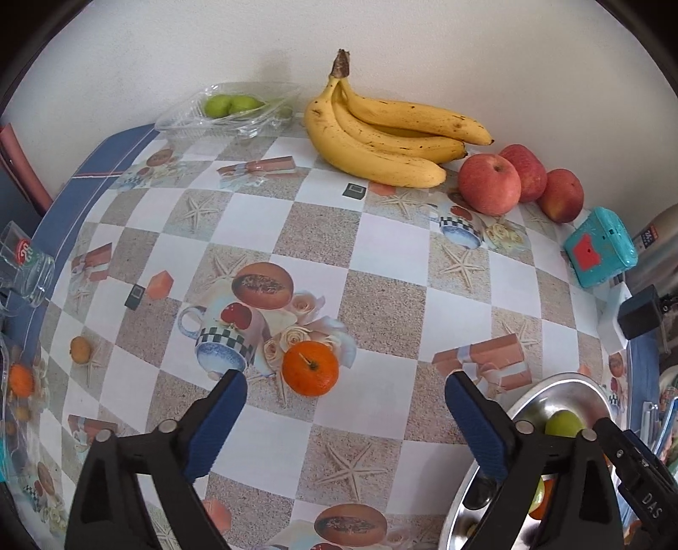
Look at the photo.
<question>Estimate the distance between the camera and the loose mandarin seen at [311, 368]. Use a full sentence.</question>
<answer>The image puts the loose mandarin seen at [311, 368] at a depth of 6.1 inches.</answer>
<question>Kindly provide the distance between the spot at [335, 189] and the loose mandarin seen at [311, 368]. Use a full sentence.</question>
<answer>A string stretched from the spot at [335, 189] to the loose mandarin seen at [311, 368] would measure 7.1 inches.</answer>
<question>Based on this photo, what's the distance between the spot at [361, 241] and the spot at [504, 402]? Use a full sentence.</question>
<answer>The estimated distance from the spot at [504, 402] to the spot at [361, 241] is 7.4 inches.</answer>
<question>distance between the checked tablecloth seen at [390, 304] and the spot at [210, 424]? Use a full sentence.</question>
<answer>distance from the checked tablecloth seen at [390, 304] to the spot at [210, 424] is roughly 6.3 inches</answer>
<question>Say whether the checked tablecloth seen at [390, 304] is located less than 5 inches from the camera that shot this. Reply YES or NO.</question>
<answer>NO.</answer>
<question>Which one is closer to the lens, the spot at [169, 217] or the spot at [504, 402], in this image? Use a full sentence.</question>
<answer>Comparing how far the spot at [169, 217] and the spot at [504, 402] are from the camera, the nearer is the spot at [504, 402].</answer>
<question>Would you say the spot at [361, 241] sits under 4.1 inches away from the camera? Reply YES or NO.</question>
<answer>NO.</answer>
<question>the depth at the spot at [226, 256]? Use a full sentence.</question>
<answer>Looking through the camera, the spot at [226, 256] is about 8.4 inches away.</answer>
